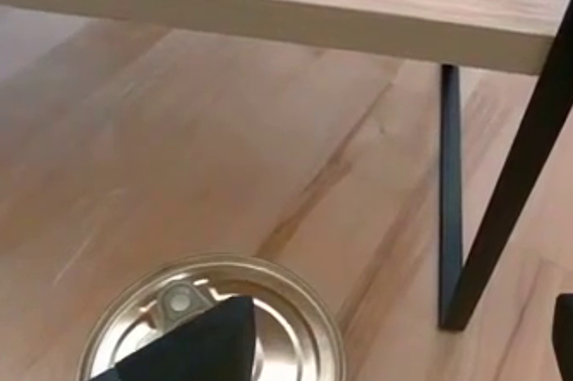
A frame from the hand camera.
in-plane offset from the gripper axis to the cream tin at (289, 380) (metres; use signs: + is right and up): (-0.030, -0.058)
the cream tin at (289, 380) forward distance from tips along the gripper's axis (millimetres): 63
